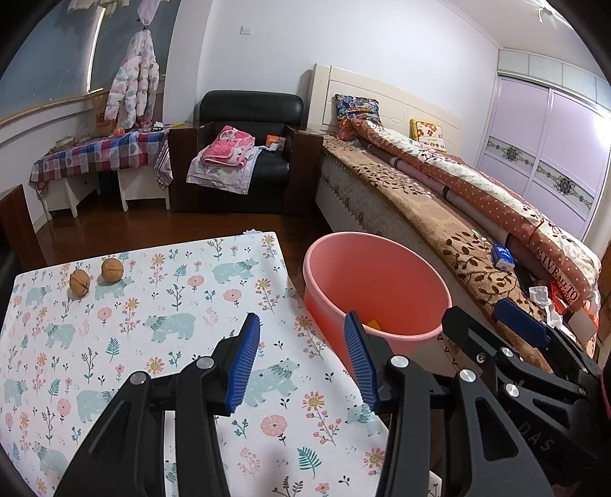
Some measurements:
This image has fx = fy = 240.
the depth at pixel x=344, y=397, in m?
Answer: 0.19 meters
Next, the distance between pixel x=316, y=174 and pixel x=187, y=203. In m, please.
Answer: 0.81 meters
Guess how far pixel x=306, y=113 is from the lens. In m, please.
Answer: 1.62 meters
Camera distance of pixel x=288, y=156, in m?
Answer: 1.27 meters
how much further is pixel x=187, y=203 than pixel x=397, y=368 from the cam
In m, please.
Answer: 1.22 meters
What is the depth value of pixel x=377, y=340, in m?
Answer: 0.09 meters
How far off is pixel x=316, y=174 from whoever took this picture, in m?
Answer: 1.35 meters
Work out how far pixel x=397, y=368 is from pixel x=377, y=340. In m, please.
Answer: 0.02 meters
